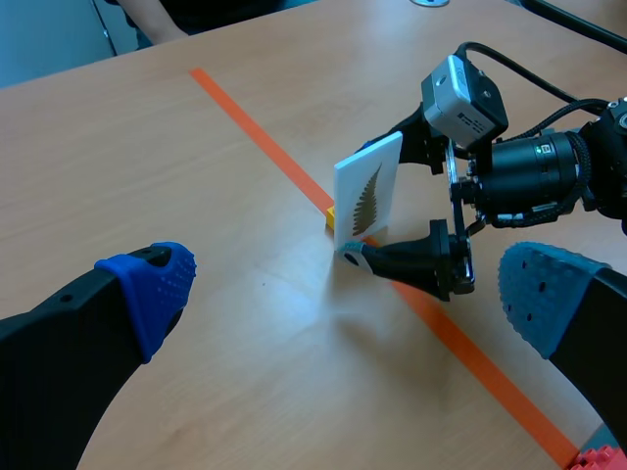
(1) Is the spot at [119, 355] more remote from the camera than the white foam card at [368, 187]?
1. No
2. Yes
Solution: 1
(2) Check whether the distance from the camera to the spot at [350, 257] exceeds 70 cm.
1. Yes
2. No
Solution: 2
